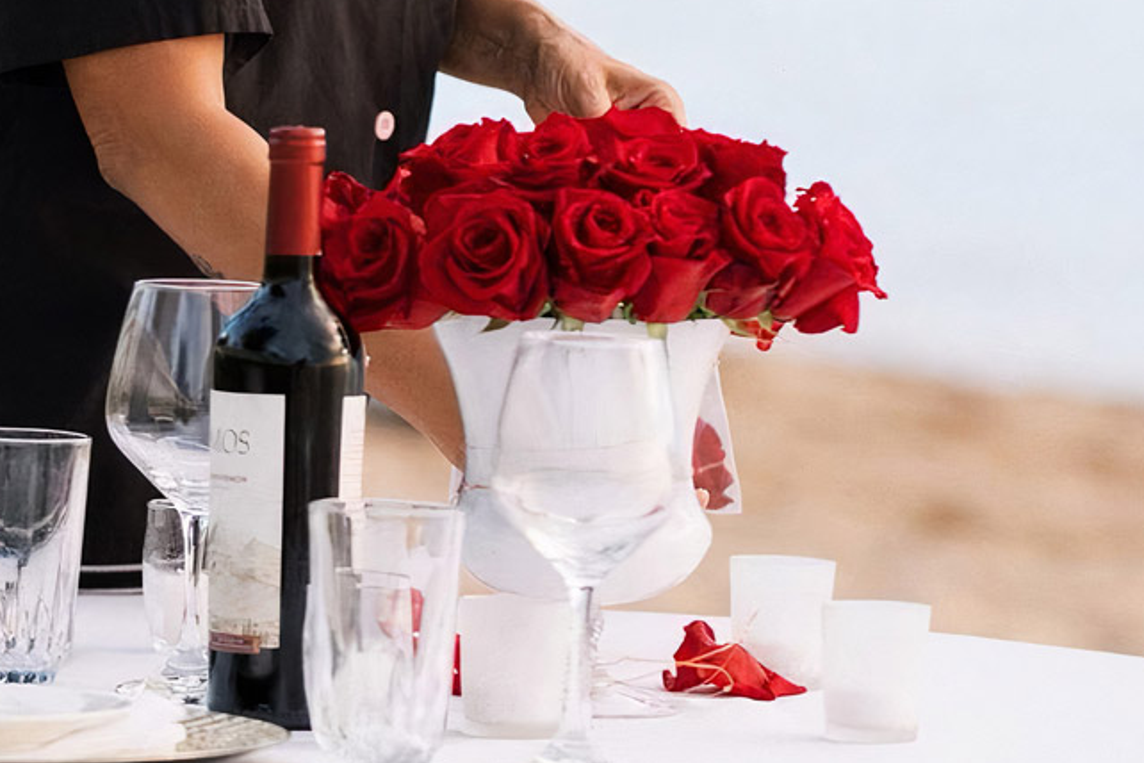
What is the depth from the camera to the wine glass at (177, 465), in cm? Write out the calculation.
Opposite edges: (204, 281), (150, 684)
Actual size across the view ≈ 21.5 cm
Size in the image = √((204 − 150)² + (684 − 281)²) = 407 px
Focal length ≈ 7100 px
Distance = focal length × actual size / size in the image = 7100 × 21.5 / 407 = 375.1 cm
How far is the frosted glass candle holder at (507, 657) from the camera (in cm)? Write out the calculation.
Opposite edges: (514, 595), (514, 737)
Actual size across the view ≈ 7.3 cm
Size in the image = 737 − 595 = 142 px
Distance = focal length × actual size / size in the image = 7100 × 7.3 / 142 = 365.0 cm
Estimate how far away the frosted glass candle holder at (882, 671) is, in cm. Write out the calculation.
Opposite edges: (876, 600), (876, 743)
Actual size across the view ≈ 7.4 cm
Size in the image = 743 − 600 = 143 px
Distance = focal length × actual size / size in the image = 7100 × 7.4 / 143 = 367.4 cm
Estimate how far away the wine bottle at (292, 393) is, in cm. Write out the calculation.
Opposite edges: (300, 127), (288, 730)
Actual size across the view ≈ 30.5 cm
Size in the image = √((300 − 288)² + (730 − 127)²) = 603 px
Distance = focal length × actual size / size in the image = 7100 × 30.5 / 603 = 359.1 cm
